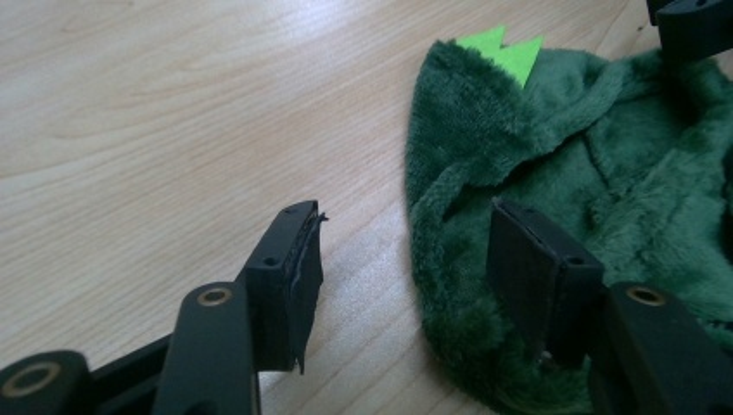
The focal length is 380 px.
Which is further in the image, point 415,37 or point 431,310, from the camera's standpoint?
point 415,37

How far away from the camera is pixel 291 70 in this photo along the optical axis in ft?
0.525

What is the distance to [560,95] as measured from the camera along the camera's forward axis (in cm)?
14.1

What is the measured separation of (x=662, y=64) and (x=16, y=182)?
0.795 feet

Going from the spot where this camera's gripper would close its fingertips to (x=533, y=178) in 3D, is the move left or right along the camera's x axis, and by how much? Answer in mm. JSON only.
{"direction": "right", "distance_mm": 44}

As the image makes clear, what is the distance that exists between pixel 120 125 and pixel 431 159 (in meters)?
0.120

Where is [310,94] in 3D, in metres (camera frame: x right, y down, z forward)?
(-0.023, -0.047, 0.155)

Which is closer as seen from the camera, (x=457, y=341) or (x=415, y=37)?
(x=457, y=341)

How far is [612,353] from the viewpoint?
2.45 inches

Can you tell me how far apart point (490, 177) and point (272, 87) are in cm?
9.6

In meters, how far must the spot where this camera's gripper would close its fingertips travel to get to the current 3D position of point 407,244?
0.018

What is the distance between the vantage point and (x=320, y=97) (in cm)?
15.5

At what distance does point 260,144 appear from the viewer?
144 millimetres

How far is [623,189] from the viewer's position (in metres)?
0.125

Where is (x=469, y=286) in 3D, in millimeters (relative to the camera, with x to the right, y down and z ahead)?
(27, 21, 100)

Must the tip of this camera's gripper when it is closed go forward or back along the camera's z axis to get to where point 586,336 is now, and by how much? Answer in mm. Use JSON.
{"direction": "back", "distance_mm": 42}

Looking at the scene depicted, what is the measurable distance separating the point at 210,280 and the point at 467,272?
0.264ft

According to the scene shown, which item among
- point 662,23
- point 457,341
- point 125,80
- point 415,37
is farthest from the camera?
point 415,37

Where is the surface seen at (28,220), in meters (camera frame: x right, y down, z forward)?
(-0.114, 0.004, 0.126)

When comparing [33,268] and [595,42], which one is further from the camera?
[595,42]

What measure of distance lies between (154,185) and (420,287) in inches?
3.94

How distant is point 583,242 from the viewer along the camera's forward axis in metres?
0.109

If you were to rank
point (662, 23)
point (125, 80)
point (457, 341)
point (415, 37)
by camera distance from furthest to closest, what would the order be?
1. point (415, 37)
2. point (125, 80)
3. point (662, 23)
4. point (457, 341)

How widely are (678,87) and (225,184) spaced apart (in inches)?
7.00

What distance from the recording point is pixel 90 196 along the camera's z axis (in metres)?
0.131

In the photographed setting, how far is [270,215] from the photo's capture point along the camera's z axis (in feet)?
0.433

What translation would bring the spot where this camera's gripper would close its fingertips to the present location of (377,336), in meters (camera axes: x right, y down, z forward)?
(-0.006, 0.033, 0.004)
